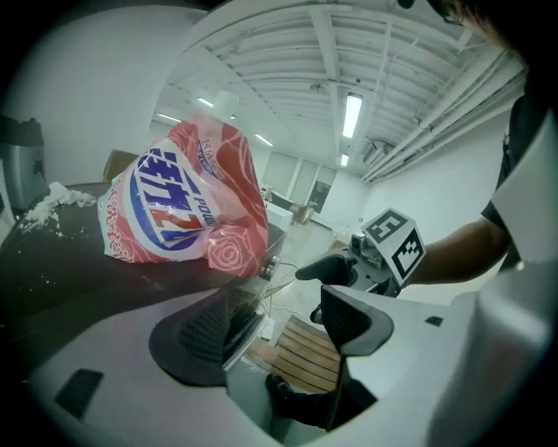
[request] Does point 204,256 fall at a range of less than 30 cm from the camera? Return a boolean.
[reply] true
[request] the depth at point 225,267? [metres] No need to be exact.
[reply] roughly 0.14 m
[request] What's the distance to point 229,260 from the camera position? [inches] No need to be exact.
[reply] roughly 6 in
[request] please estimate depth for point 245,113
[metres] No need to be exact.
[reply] roughly 2.91 m
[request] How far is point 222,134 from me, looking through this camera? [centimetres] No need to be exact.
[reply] roughly 10 cm
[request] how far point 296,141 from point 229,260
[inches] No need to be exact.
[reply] roughly 189 in
